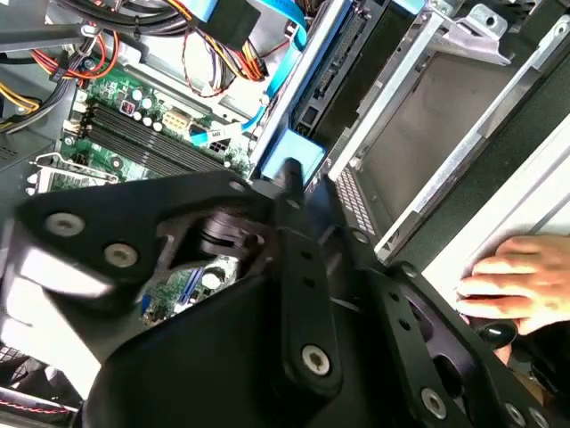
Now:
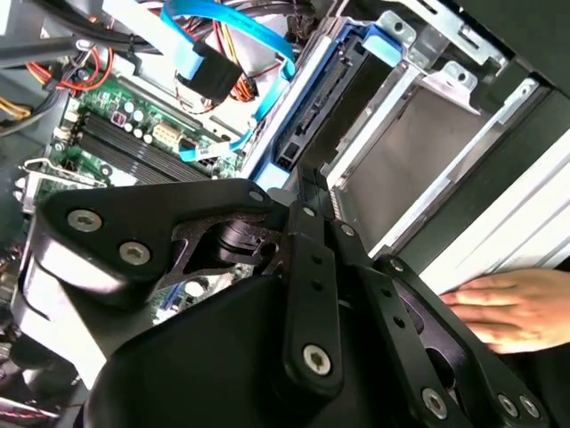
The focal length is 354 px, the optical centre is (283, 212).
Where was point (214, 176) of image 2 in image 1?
[226, 163]
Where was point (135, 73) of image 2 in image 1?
[142, 61]
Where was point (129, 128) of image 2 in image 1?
[138, 117]
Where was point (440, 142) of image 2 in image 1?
[462, 105]
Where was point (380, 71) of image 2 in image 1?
[402, 20]
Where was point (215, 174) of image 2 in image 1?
[228, 160]
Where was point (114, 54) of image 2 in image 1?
[119, 41]
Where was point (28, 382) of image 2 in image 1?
[49, 378]
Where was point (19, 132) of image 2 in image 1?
[28, 128]
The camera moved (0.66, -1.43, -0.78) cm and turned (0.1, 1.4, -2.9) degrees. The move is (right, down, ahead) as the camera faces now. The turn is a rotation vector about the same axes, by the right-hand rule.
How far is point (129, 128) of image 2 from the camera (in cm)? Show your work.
Match in image 1: (138, 117)
Lens distortion: small
Corrected for the turn = (138, 117) rotated by (-0.1, -1.4, 2.9) degrees = (133, 109)
Parallax in y = 109 - 128 = -19 px
Pixels from centre = 109 - 212 = -103 px
Depth = (focal length * move down - pixels from centre * move ahead) / parallax = (354 * (-1.43) - (-103) * (-0.78)) / (-19) = (-506.22 - 80.34) / (-19) = -586.56 / (-19) = 30.9 cm
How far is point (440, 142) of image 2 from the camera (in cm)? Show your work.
Match in image 1: (462, 105)
Lens distortion: small
Corrected for the turn = (462, 105) rotated by (-0.1, -1.4, 2.9) degrees = (456, 116)
Parallax in y = 116 - 142 = -26 px
Pixels from centre = 116 - 212 = -96 px
Depth = (focal length * move down - pixels from centre * move ahead) / parallax = (354 * (-1.43) - (-96) * (-0.78)) / (-26) = (-506.22 - 74.88) / (-26) = -581.1 / (-26) = 22.4 cm
